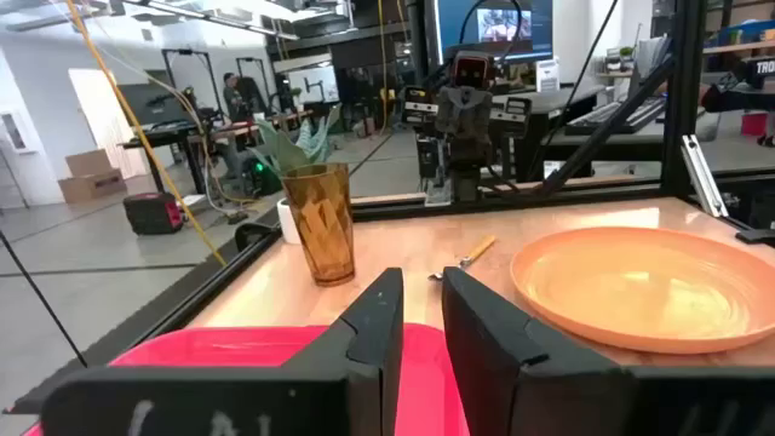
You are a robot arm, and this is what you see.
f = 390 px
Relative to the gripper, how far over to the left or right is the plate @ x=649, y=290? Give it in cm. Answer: right 28.0
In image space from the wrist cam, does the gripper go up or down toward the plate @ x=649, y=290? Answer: down
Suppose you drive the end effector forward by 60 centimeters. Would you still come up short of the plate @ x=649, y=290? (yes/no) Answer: No.
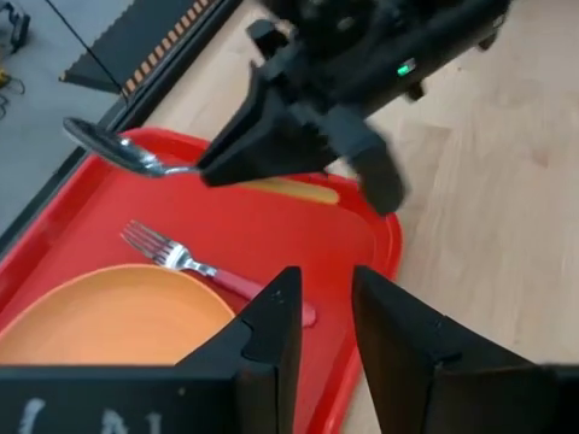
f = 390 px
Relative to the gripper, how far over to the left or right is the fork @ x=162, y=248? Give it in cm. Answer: left 14.0
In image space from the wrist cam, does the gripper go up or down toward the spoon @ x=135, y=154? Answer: up
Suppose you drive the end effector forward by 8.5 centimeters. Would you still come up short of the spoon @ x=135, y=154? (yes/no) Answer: Yes.
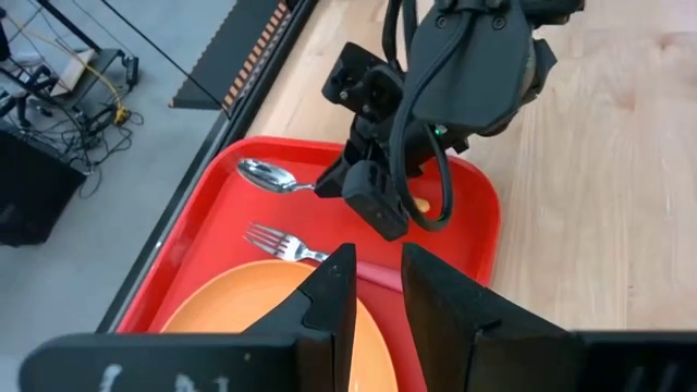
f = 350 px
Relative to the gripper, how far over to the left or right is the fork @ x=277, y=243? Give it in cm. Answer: left 9.4
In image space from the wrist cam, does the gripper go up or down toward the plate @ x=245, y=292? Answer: down
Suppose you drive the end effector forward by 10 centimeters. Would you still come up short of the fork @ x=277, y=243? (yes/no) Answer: Yes.
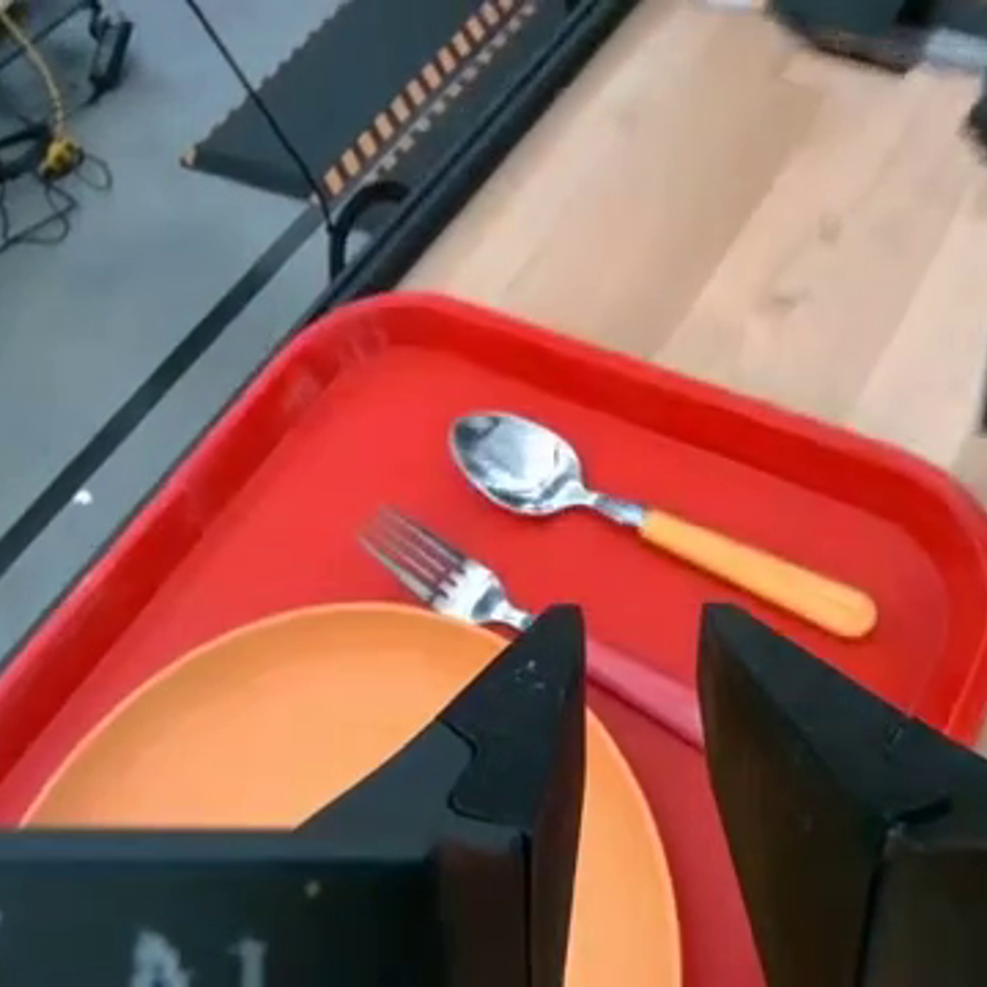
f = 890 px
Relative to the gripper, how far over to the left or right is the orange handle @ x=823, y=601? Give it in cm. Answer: right 9.0
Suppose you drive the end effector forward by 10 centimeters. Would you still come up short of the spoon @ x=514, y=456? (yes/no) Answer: Yes.
